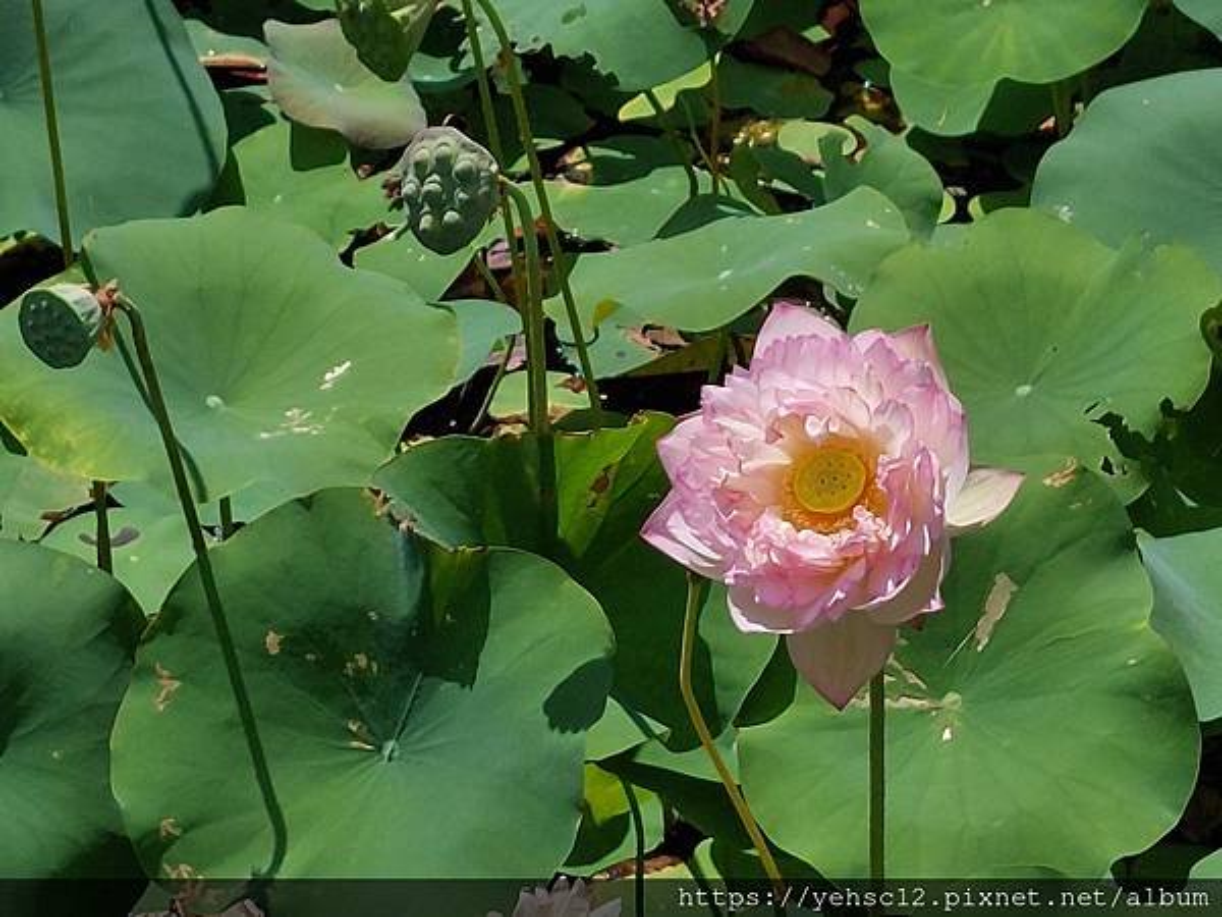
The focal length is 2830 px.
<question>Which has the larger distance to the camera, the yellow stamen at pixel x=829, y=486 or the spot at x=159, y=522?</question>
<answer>The spot at x=159, y=522.</answer>
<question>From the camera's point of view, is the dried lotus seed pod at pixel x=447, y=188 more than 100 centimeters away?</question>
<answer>Yep.</answer>
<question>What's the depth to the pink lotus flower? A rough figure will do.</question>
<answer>156 centimeters.</answer>
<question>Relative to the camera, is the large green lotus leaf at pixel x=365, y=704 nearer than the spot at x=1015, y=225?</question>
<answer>Yep.</answer>
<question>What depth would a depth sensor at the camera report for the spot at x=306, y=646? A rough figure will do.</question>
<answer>177 centimeters.</answer>
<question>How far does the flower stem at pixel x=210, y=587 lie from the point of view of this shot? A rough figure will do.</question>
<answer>177 centimeters.</answer>
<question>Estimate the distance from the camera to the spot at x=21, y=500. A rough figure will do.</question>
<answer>223 centimeters.</answer>
